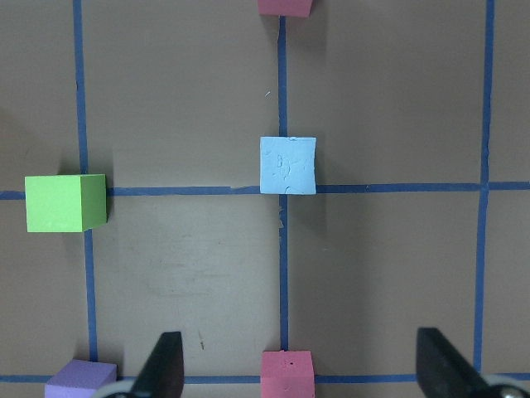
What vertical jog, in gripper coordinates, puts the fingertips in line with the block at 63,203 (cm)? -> 2.6 cm up
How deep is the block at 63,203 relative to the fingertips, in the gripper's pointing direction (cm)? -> around 25.1 cm
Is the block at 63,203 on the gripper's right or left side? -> left
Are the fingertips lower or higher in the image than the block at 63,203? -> lower
